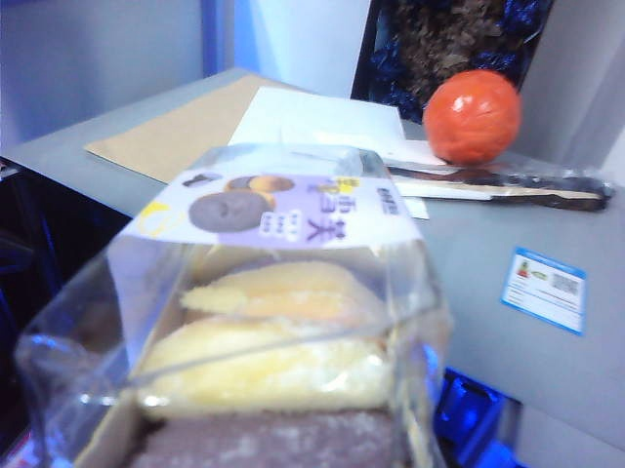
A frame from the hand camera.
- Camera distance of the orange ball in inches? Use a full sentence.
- From where the picture was taken, the orange ball is about 13.8 inches away.
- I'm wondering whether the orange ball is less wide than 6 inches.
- Yes.
